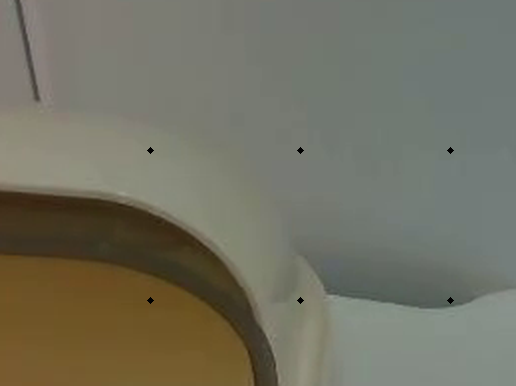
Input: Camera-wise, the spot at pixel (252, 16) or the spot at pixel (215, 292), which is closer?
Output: the spot at pixel (215, 292)
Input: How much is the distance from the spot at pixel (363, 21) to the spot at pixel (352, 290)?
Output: ~7.7 inches
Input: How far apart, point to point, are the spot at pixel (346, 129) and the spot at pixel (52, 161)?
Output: ~12.4 inches
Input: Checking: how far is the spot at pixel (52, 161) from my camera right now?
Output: ~15.6 inches
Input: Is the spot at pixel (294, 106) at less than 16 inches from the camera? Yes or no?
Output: no
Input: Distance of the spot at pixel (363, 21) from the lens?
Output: ~25.2 inches
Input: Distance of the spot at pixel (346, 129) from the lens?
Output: ~27.1 inches
